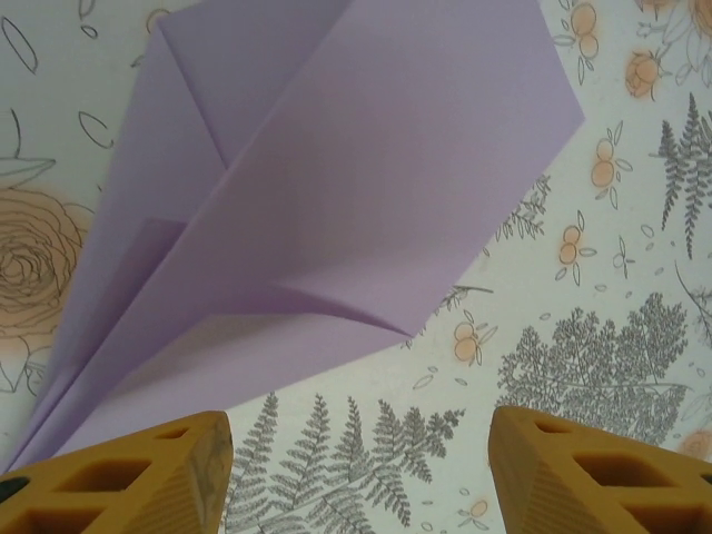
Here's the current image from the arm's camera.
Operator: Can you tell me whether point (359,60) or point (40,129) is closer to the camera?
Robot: point (40,129)
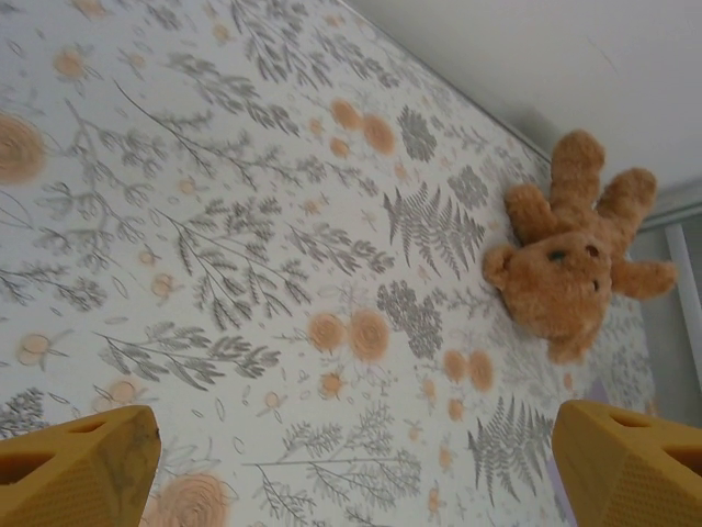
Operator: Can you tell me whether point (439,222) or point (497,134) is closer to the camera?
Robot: point (439,222)
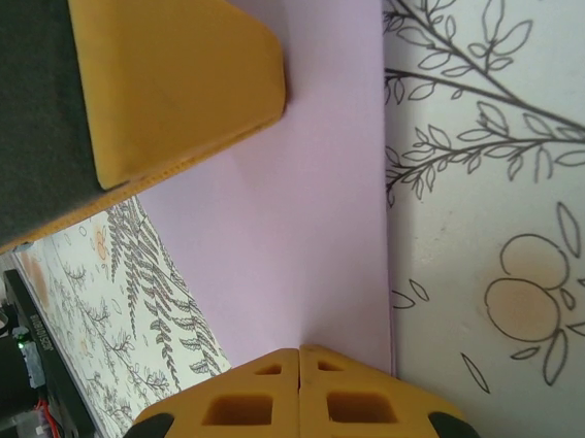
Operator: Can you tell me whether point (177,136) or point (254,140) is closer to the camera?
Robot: point (177,136)
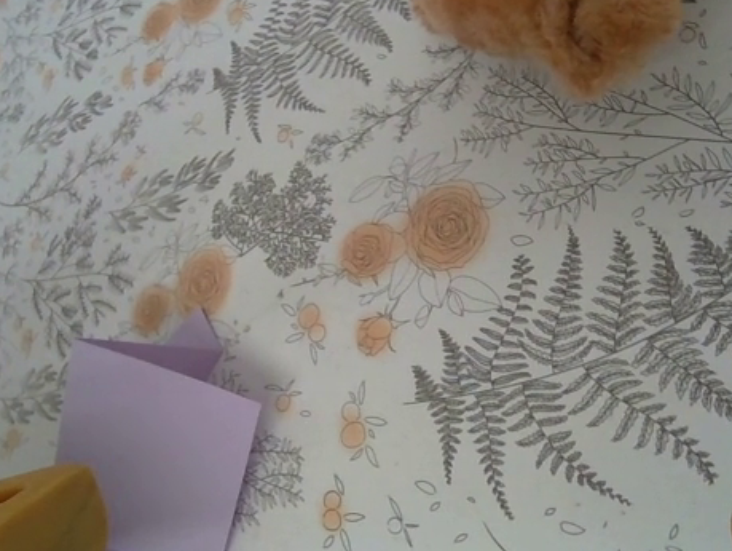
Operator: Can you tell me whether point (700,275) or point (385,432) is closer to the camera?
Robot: point (700,275)
